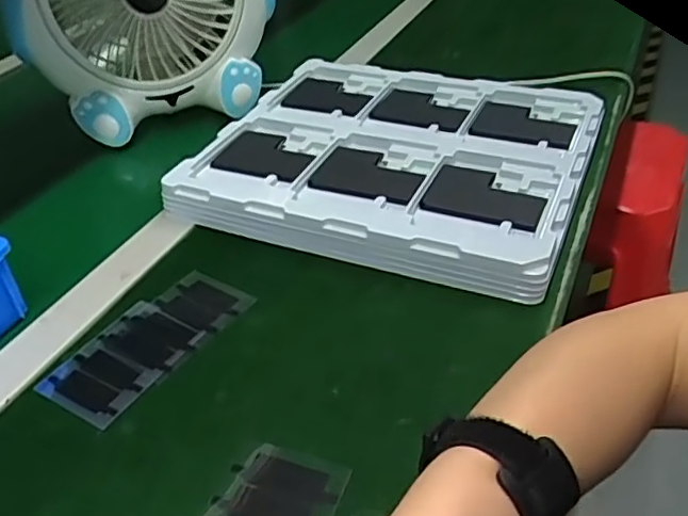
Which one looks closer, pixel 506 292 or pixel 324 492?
pixel 324 492

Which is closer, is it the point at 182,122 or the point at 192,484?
the point at 192,484

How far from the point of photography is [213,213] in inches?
21.05

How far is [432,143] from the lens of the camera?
1.933ft

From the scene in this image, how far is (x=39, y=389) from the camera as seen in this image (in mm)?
413

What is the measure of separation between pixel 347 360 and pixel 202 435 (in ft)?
0.330

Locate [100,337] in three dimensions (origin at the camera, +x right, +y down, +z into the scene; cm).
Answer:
(-16.9, 5.5, 44.6)

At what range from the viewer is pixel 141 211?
735mm

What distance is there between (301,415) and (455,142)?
1.027ft

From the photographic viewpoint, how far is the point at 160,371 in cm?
41.5

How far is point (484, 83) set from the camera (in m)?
0.701

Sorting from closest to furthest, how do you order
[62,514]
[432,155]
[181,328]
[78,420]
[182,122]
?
[62,514]
[78,420]
[181,328]
[432,155]
[182,122]

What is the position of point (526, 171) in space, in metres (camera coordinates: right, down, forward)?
(0.155, -0.074, 0.545)

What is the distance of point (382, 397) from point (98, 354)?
195mm

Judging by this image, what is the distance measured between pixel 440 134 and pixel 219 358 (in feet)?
1.018

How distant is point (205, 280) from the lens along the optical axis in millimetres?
491

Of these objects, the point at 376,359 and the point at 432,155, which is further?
the point at 432,155

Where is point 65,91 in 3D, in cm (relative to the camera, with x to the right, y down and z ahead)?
(-28.5, -17.0, 65.8)

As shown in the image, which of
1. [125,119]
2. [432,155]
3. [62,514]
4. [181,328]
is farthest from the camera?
[125,119]

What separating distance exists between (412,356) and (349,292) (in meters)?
0.081

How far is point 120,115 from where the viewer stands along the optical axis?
659 millimetres

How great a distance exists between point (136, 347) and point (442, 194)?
25.7cm

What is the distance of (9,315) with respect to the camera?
1.489ft
